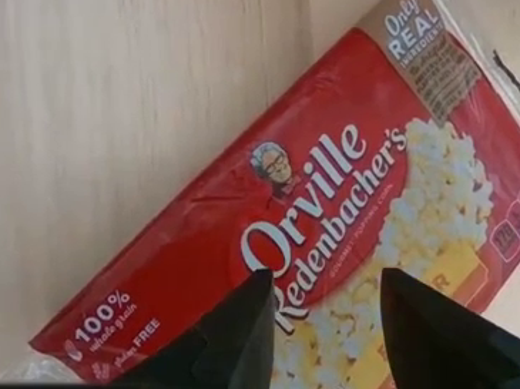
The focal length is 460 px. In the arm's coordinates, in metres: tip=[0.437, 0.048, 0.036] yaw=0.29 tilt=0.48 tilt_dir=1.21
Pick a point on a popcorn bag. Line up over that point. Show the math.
Popcorn bag: at (328, 225)
Spot straight below the gripper: (301, 271)
Gap right in the picture ≈ 0.009 m
Gap up in the picture ≈ 0.013 m
Picture right, in the arm's axes = (cos(yaw), sin(yaw)) = (cos(0.29), sin(0.29)) = (0.958, 0.286)
Picture up, in the arm's axes = (-sin(yaw), cos(yaw)) = (-0.286, 0.958)
Move = gap right × picture right + gap up × picture up = 0.009 × (0.958, 0.286) + 0.013 × (-0.286, 0.958) = (0.005, 0.015) m
New position = tip + move = (0.437, 0.048) + (0.005, 0.015) = (0.442, 0.063) m
Length of the move = √(0.005² + 0.015²) = 0.016 m
Lined up before moving (within 0.02 m)? 0.016 < 0.02, so yes
